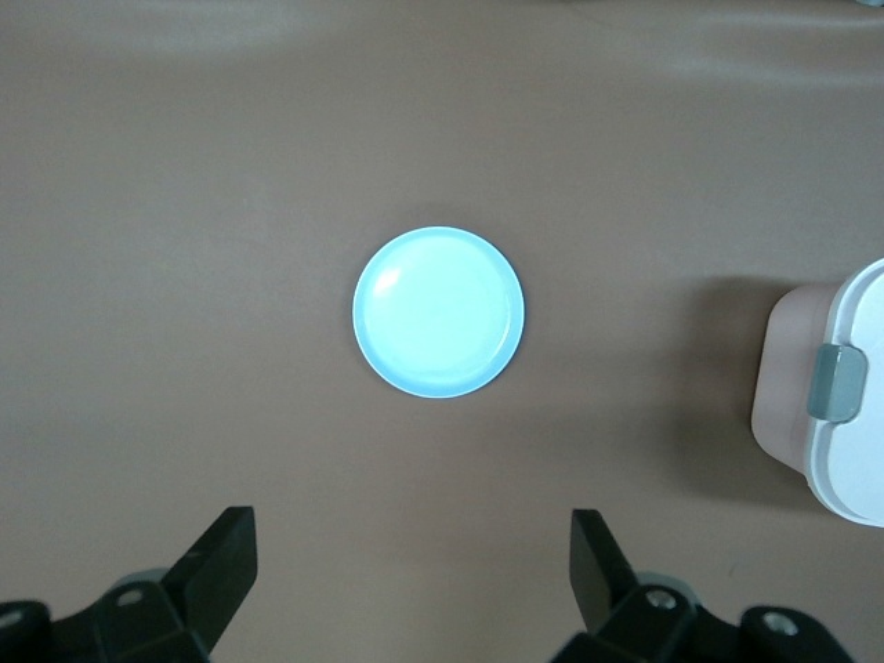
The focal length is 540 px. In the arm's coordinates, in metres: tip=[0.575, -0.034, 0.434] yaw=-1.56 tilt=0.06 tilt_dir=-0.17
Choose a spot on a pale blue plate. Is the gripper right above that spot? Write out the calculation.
Pale blue plate: at (438, 311)
Where the gripper would land: (433, 382)
Error right in the picture ≈ 0.007 m
Error up in the picture ≈ 0.079 m
Picture right, in the arm's axes = (cos(yaw), sin(yaw)) = (cos(-1.56), sin(-1.56)) = (0.011, -1.000)
Picture up, in the arm's axes = (-sin(yaw), cos(yaw)) = (1.000, 0.011)
Move = error right * picture right + error up * picture up = 0.007 * (0.011, -1.000) + 0.079 * (1.000, 0.011) = (0.079, -0.006) m
Goal = tip + move = (0.575, -0.034) + (0.079, -0.006) = (0.654, -0.040) m
Distance to move = sqrt(0.079^2 + (-0.006)^2) = 0.079 m
Lined up (within 0.02 m)? 0.079 >= 0.02, so no
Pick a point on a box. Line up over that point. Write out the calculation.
Box: at (843, 416)
Where the gripper would land: (433, 382)
Error right in the picture ≈ 0.348 m
Error up in the picture ≈ -0.018 m
Picture right, in the arm's axes = (cos(yaw), sin(yaw)) = (cos(-1.56), sin(-1.56)) = (0.011, -1.000)
Picture up, in the arm's axes = (-sin(yaw), cos(yaw)) = (1.000, 0.011)
Move = error right * picture right + error up * picture up = 0.348 * (0.011, -1.000) + (-0.018) * (1.000, 0.011) = (-0.014, -0.348) m
Goal = tip + move = (0.575, -0.034) + (-0.014, -0.348) = (0.561, -0.382) m
Distance to move = sqrt((-0.014)^2 + (-0.348)^2) = 0.348 m
Lined up before the move (within 0.02 m)? 0.348 >= 0.02, so no
